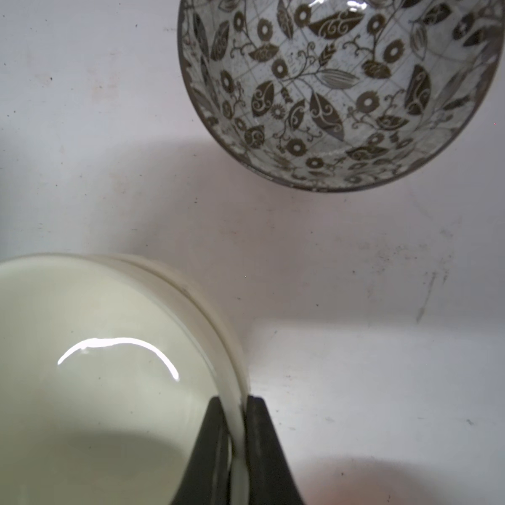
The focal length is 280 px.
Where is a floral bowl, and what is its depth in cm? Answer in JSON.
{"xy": [341, 88], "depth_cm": 14.9}
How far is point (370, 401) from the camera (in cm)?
15.5
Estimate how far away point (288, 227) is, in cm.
15.9
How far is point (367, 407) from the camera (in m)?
0.155
